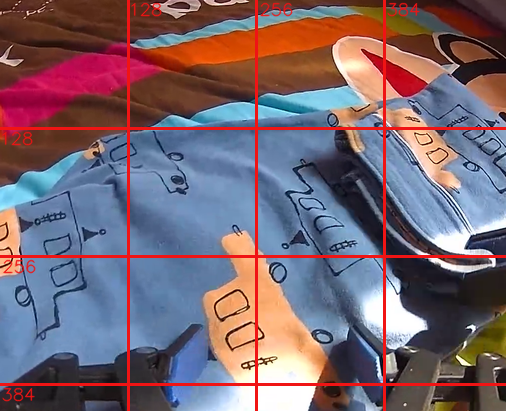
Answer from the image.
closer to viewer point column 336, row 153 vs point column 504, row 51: point column 336, row 153
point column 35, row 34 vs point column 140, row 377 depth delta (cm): 29
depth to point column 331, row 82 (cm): 30
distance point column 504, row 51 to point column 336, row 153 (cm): 36
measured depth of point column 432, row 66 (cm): 33
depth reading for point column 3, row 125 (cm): 27
